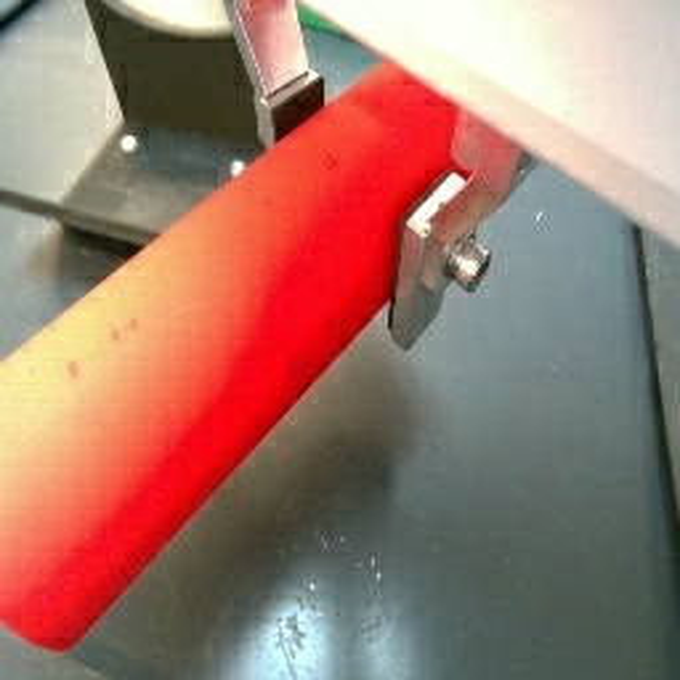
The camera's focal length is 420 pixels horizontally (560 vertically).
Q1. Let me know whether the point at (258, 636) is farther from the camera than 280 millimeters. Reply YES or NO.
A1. NO

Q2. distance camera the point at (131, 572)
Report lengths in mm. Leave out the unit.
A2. 102

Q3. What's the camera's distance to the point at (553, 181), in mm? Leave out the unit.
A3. 258

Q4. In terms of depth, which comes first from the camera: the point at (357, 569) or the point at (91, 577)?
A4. point at (91, 577)

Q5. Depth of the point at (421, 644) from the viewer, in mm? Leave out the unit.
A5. 148

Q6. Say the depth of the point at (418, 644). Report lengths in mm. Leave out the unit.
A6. 148

